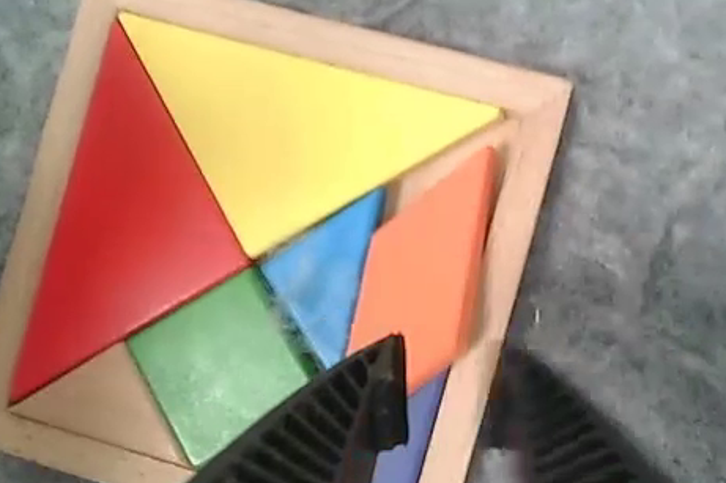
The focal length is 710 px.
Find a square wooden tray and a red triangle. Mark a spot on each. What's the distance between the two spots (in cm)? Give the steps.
Square wooden tray: at (518, 208), depth ≈ 16.4 cm
Red triangle: at (122, 233), depth ≈ 17.2 cm
Difference across the image ≈ 9.5 cm
Depth difference = 17.2 − 16.4 = 0.8 cm
Distance = √(difference across the image² + depth difference²) = √(9.5² + 0.8²) = 9.5 cm
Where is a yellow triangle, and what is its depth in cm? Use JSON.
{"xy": [287, 132], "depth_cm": 16.8}
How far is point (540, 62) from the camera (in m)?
0.173
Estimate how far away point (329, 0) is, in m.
0.179
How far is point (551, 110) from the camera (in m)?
0.164
